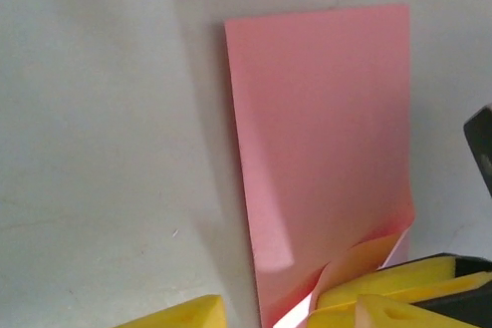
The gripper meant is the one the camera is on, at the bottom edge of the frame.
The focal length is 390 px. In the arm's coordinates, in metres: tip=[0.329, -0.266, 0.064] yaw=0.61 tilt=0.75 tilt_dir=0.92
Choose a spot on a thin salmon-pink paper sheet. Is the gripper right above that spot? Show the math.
Thin salmon-pink paper sheet: at (321, 77)
Spot straight below the gripper: (197, 253)
Error right in the image ≈ 0.054 m
Error up in the image ≈ 0.054 m
Image right, in the arm's axes = (cos(yaw), sin(yaw)) = (cos(0.61), sin(0.61)) = (0.820, 0.573)
Image up, in the arm's axes = (-sin(yaw), cos(yaw)) = (-0.573, 0.820)
Move = error right × image right + error up × image up = 0.054 × (0.820, 0.573) + 0.054 × (-0.573, 0.820) = (0.013, 0.075) m
Target = tip + move = (0.329, -0.266) + (0.013, 0.075) = (0.342, -0.191) m
Length of the move = √(0.013² + 0.075²) = 0.076 m
Lined up (within 0.02 m)? 0.076 ≥ 0.02, so no
